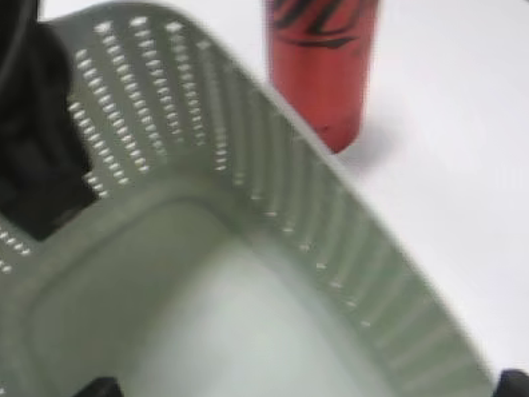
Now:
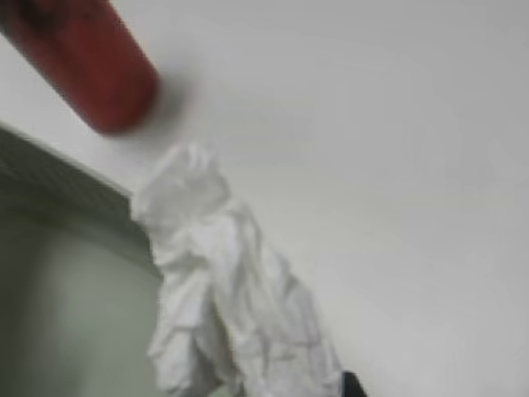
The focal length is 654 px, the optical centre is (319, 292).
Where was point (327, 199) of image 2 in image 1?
[435, 259]
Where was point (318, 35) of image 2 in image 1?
[462, 94]
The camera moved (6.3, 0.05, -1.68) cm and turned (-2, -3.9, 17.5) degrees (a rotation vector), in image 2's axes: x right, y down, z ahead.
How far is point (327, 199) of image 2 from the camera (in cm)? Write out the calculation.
Match in image 1: (435, 259)
Lens distortion: small
Corrected for the turn = (435, 259) rotated by (2, 3.9, -17.5) degrees = (462, 195)
Parallax in x = 462 - 327 = 135 px
Pixels from centre = 462 - 319 = 143 px
Depth = (focal length * move right - pixels from centre * move ahead) / parallax = (654 * 6.3 - 143 * (-1.68)) / 135 = (4120.2 - (-240.24)) / 135 = 4360.44 / 135 = 32.3 cm
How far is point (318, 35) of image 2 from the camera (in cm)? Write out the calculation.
Match in image 1: (462, 94)
Lens distortion: small
Corrected for the turn = (462, 94) rotated by (2, 3.9, -17.5) degrees = (439, 24)
Parallax in x = 439 - 318 = 121 px
Pixels from centre = 439 - 319 = 120 px
Depth = (focal length * move right - pixels from centre * move ahead) / parallax = (654 * 6.3 - 120 * (-1.68)) / 121 = (4120.2 - (-201.6)) / 121 = 4321.8 / 121 = 35.7 cm
